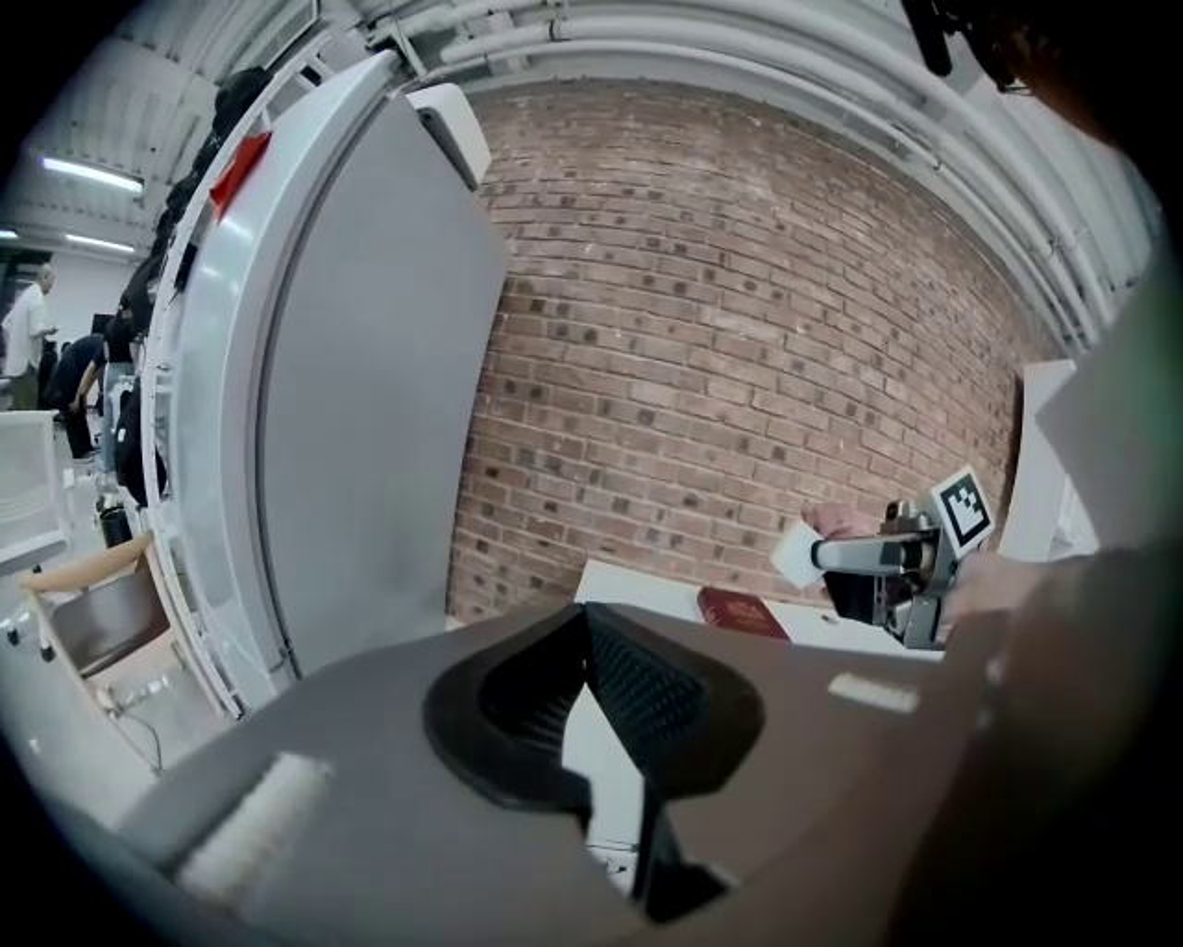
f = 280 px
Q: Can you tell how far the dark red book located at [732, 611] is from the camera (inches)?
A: about 21.2 in
